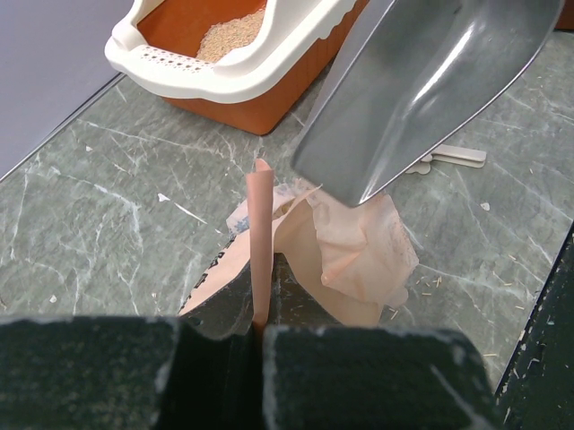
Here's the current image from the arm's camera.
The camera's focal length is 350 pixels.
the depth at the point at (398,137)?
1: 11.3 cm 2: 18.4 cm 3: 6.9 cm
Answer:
2
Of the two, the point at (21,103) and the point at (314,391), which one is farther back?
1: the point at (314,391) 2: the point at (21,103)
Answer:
2
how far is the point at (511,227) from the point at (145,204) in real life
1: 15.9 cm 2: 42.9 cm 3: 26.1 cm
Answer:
2
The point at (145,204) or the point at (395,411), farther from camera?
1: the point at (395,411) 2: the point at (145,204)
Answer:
2
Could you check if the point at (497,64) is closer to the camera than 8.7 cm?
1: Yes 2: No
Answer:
2
